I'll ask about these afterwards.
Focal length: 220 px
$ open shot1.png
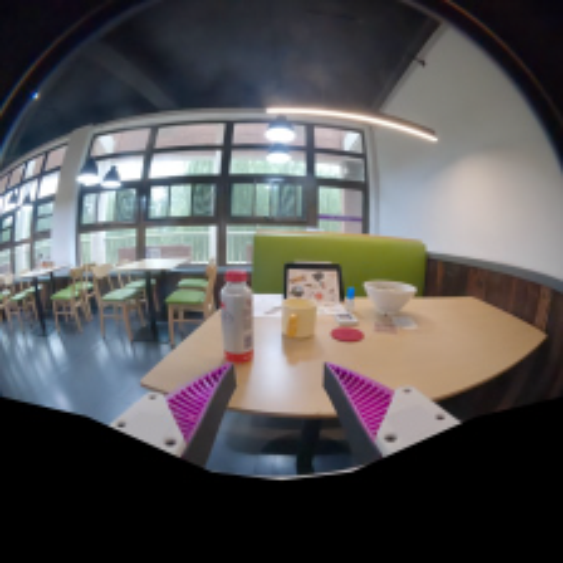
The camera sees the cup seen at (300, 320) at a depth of 52 cm.
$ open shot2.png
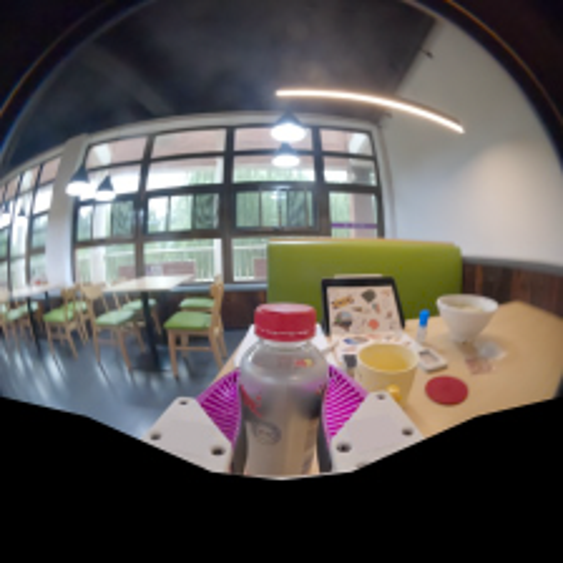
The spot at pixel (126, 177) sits 244 cm from the camera.
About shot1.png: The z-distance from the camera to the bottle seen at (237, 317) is 41 cm.
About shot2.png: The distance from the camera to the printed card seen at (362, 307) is 62 cm.
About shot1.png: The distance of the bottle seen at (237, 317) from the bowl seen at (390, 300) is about 50 cm.
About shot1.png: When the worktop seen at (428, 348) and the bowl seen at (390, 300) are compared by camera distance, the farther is the bowl.
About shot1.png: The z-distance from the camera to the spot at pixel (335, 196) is 325 cm.
